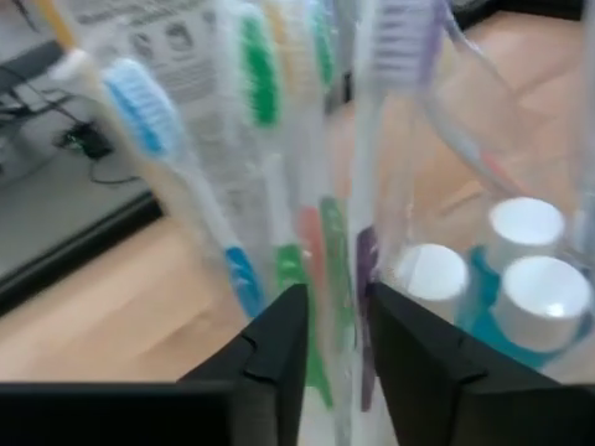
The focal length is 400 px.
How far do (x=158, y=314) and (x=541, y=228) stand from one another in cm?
22.9

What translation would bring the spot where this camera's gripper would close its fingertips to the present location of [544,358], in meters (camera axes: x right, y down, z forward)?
(0.066, 0.022, 0.014)

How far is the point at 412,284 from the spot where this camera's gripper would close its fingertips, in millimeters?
30

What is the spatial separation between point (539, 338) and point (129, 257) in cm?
28.3

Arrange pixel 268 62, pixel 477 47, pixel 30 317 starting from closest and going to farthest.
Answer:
pixel 268 62 → pixel 30 317 → pixel 477 47

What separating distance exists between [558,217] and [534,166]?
0.173m

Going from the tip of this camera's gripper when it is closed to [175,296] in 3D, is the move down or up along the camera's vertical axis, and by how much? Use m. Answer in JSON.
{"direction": "down", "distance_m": 0.031}

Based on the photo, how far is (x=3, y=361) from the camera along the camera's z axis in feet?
0.891

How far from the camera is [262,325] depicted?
7.8cm

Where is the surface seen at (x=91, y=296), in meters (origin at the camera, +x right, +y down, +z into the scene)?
(-0.153, 0.055, 0.295)

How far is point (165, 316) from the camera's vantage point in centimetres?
26.5

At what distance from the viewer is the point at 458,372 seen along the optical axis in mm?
60

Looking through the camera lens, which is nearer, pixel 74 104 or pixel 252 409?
pixel 252 409

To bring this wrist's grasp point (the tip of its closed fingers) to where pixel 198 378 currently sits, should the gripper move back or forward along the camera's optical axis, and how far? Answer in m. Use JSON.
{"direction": "back", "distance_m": 0.050}

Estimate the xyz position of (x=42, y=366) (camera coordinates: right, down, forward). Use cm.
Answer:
(-16.7, 9.4, 26.1)

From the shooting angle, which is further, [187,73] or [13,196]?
[13,196]

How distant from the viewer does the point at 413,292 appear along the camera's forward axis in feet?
0.404

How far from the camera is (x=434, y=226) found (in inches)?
10.39

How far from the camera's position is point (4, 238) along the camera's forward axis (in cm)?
189.7

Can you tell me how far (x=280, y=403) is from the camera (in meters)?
0.061

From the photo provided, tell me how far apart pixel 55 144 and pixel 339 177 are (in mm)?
2697

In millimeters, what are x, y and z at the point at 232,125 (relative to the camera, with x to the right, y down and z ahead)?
(-32, -47, 197)

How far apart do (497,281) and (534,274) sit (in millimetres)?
17

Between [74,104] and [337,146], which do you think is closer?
[337,146]

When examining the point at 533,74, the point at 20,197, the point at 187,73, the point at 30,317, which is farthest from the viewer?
the point at 20,197

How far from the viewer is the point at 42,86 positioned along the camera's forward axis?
7.895ft

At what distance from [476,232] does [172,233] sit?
22.4 cm
